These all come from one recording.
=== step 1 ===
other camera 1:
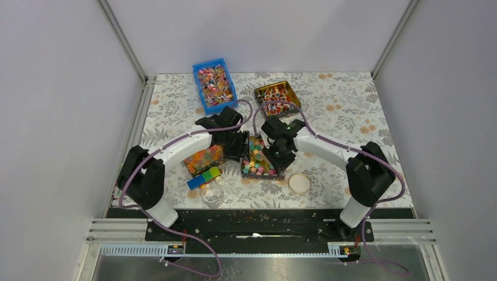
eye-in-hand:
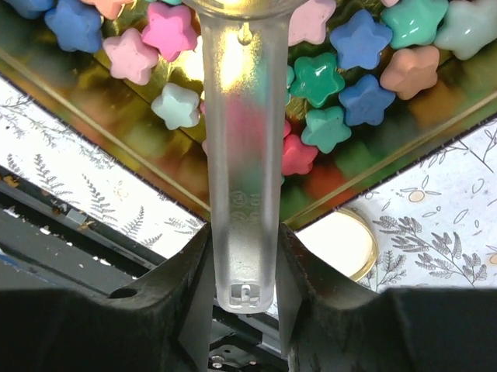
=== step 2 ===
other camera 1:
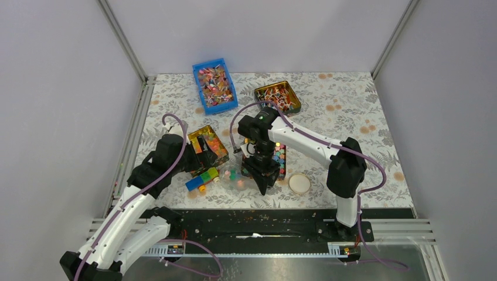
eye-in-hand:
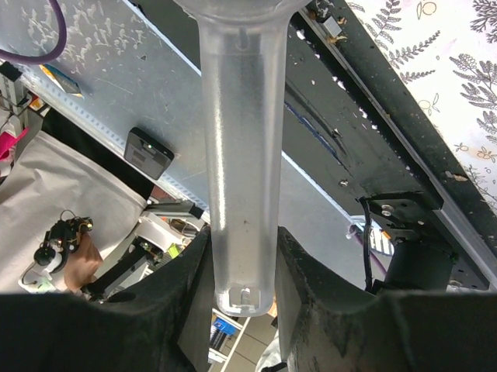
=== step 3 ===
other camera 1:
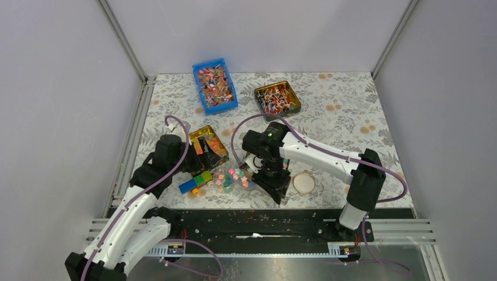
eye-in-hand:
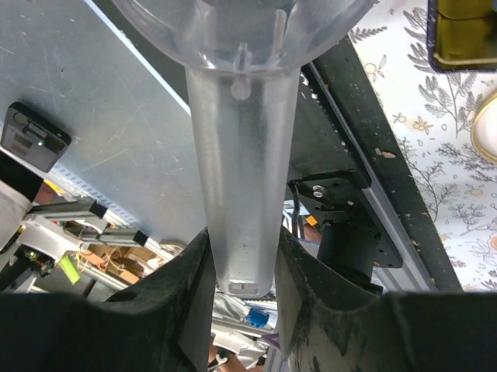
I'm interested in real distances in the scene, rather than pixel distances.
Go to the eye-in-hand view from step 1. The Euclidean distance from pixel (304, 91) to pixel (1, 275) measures 0.31 m.
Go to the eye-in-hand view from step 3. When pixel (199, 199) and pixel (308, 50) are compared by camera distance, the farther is pixel (199, 199).
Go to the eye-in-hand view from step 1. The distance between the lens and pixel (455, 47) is 0.14 m.
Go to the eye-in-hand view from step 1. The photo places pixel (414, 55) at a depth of 0.14 m.
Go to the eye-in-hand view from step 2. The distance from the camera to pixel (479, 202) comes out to 0.33 m.
